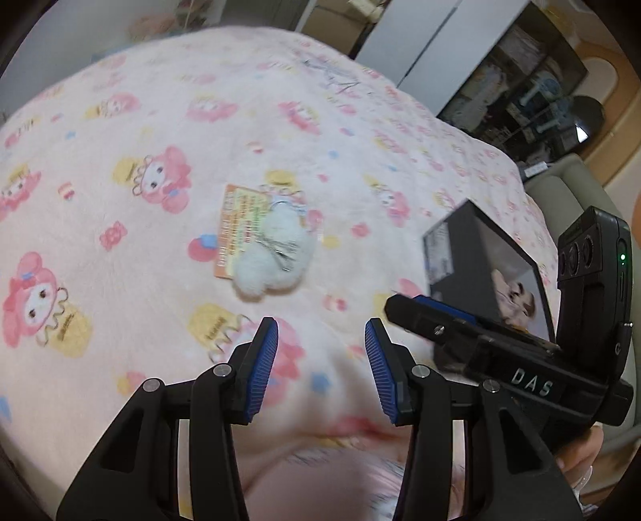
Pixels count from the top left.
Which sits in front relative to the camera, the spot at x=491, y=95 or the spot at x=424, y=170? The spot at x=424, y=170.
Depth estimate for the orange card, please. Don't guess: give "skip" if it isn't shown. 9.5 inches.
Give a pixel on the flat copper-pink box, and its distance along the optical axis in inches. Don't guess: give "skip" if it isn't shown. skip
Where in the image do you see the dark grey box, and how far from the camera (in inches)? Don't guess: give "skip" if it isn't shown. x=453, y=261, 12.4 inches
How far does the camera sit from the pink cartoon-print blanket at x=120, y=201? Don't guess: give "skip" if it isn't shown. 7.5 inches.
